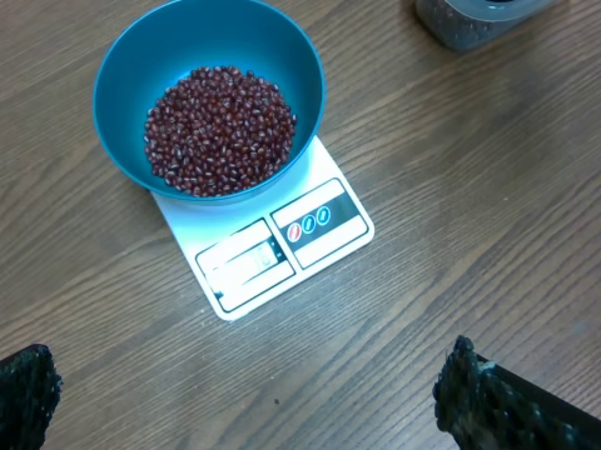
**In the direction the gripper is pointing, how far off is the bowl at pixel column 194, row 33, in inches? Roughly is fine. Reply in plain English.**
The forward distance from the fingertips along the tool axis to the bowl at pixel column 194, row 33 is 12 inches.

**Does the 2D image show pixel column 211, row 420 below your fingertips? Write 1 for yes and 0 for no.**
1.

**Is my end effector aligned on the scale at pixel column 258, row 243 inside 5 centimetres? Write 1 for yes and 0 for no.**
0

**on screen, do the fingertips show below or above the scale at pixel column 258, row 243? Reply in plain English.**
In the photo, the fingertips are below the scale at pixel column 258, row 243.

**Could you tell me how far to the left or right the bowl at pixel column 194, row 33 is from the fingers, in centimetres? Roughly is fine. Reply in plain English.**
With respect to the gripper tips, the lateral displacement of the bowl at pixel column 194, row 33 is 5 centimetres to the left.

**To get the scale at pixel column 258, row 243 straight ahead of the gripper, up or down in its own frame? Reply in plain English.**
To aim directly at the scale at pixel column 258, row 243, the end effector must shift, in its own frame, down.

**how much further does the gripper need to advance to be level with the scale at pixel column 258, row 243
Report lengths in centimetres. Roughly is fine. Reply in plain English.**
Along the gripper's pointing direction, the scale at pixel column 258, row 243 lies ahead of the fingertips by 23 centimetres.

